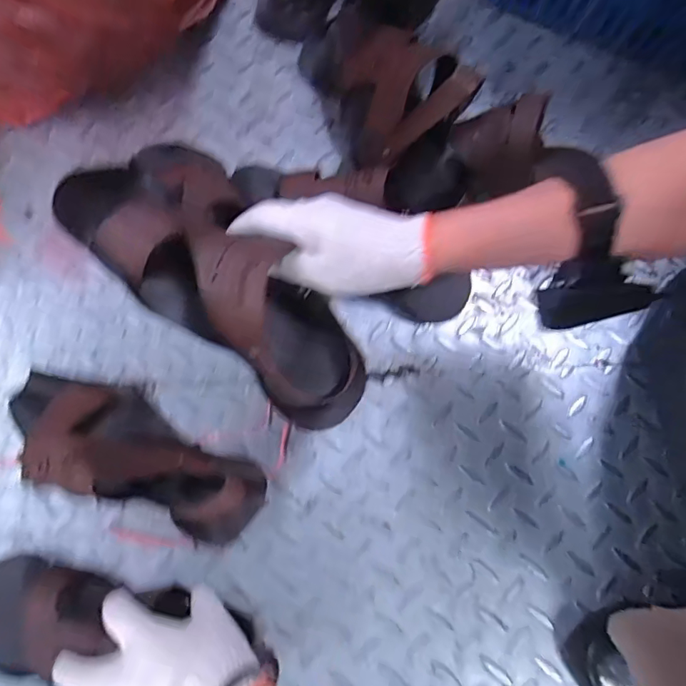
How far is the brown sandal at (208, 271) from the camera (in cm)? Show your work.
Endpoints: (79, 169), (343, 421)
Real span ≈ 26.3 cm
Span in the image = √((343 - 79)² + (421 - 169)²) = 365 px
Focal length ≈ 490 px
Depth = focal length · real span / span in the image = 490 · 26.3 / 365 = 35.3 cm
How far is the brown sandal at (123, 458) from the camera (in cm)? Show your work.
Endpoints: (8, 406), (266, 499)
Real span ≈ 24.7 cm
Span in the image = √((266 - 8)² + (499 - 406)²) = 274 px
Depth = focal length · real span / span in the image = 490 · 24.7 / 274 = 44.2 cm
